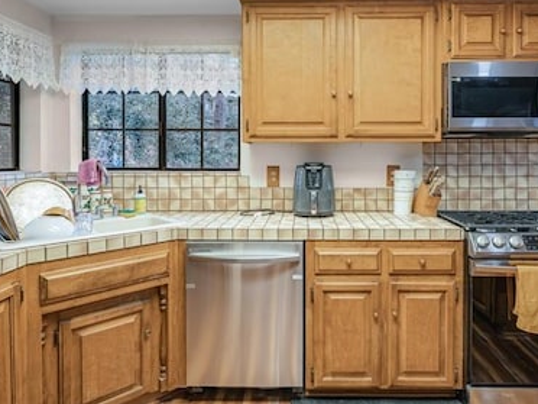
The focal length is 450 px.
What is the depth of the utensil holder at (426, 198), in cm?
264.8
